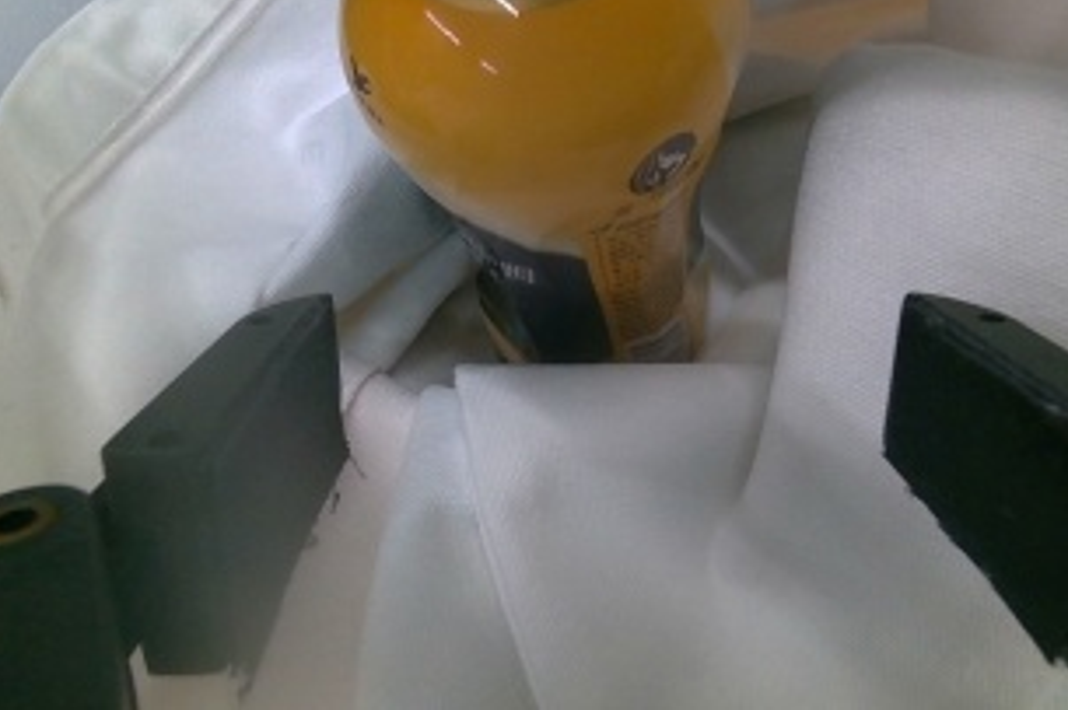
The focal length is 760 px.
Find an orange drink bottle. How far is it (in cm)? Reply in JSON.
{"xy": [562, 96], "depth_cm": 9.5}
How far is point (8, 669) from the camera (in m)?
0.049
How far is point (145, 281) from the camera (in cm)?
16.4
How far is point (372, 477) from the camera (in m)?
0.149
